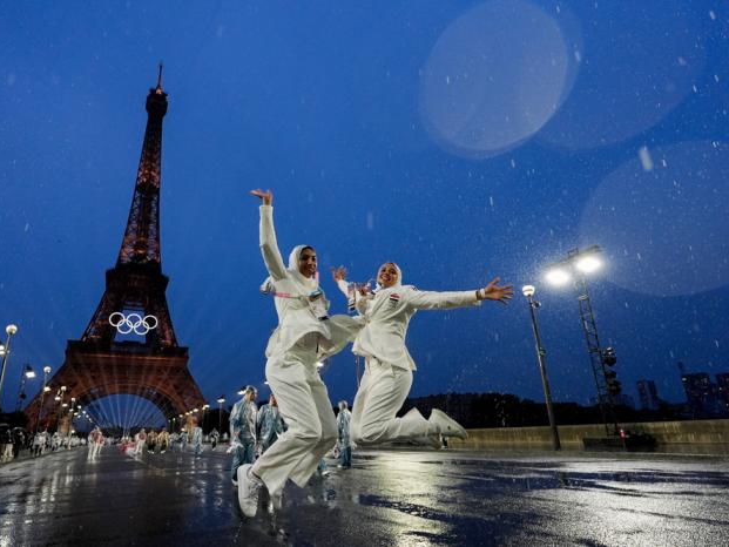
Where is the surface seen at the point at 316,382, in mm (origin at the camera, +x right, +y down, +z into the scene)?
(-429, 965, 4395)

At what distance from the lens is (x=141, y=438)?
1331 inches

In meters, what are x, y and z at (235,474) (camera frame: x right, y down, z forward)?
(-2.29, 3.57, 8.73)

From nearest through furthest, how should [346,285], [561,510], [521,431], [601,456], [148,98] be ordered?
1. [561,510]
2. [346,285]
3. [601,456]
4. [521,431]
5. [148,98]

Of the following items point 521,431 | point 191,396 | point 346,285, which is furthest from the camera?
point 191,396

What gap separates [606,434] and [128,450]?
30033 millimetres

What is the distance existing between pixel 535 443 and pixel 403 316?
19067 mm

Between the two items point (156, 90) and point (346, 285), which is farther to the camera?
point (156, 90)

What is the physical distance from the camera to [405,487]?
22.2ft

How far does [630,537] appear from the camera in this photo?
135 inches

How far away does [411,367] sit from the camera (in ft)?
15.9

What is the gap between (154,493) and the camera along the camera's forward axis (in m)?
7.05

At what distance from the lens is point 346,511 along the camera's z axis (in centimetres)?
476

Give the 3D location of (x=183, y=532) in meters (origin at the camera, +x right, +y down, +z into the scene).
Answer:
(-1.44, 2.07, 3.92)

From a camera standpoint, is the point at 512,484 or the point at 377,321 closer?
the point at 377,321

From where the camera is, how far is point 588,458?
1346 centimetres

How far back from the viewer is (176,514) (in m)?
4.90

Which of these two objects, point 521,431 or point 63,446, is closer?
point 521,431

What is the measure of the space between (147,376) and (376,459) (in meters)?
48.2

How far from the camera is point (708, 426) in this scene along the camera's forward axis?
1613cm

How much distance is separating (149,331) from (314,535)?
194 feet

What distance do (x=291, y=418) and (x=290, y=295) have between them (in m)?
1.06

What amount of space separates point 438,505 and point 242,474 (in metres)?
2.01
